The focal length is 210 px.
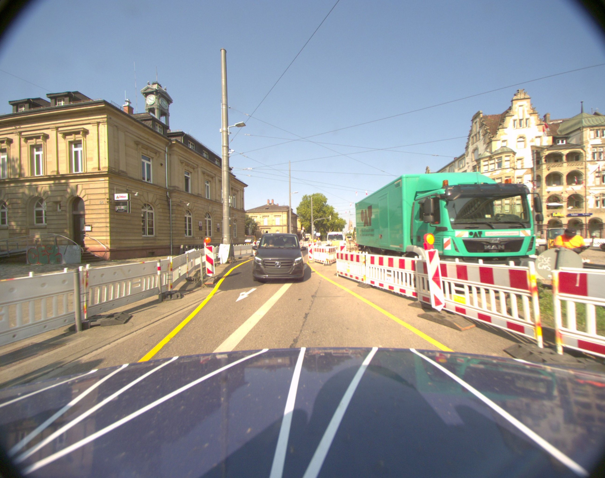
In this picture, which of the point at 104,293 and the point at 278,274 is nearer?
the point at 104,293

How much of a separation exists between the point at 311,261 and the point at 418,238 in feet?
34.4

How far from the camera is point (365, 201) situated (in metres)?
10.8

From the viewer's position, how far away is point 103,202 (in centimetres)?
1403

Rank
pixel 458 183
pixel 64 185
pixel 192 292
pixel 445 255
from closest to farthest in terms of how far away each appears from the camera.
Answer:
1. pixel 445 255
2. pixel 458 183
3. pixel 192 292
4. pixel 64 185

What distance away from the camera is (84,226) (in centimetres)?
1418

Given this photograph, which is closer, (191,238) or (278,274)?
(278,274)

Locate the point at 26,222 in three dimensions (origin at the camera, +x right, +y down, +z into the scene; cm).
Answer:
(-1982, -135, 1519)

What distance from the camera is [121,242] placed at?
14.8m

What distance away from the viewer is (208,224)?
2433 centimetres

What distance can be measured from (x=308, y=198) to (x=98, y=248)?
2585 inches

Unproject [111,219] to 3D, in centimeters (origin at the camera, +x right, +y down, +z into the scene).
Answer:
(-1282, -148, 1416)

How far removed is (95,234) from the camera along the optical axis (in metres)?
14.2

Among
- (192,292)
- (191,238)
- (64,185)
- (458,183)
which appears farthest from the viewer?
(191,238)

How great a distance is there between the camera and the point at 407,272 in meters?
5.11

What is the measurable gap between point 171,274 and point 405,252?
723cm

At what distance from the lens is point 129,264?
44.0 ft

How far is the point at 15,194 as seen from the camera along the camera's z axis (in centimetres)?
1525

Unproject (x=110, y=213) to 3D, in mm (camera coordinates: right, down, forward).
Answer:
(-12837, -1844, 14142)

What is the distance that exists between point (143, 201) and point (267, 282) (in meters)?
15.2

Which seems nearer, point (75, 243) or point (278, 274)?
point (278, 274)

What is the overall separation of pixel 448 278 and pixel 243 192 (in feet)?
111

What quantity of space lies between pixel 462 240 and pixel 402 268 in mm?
1478
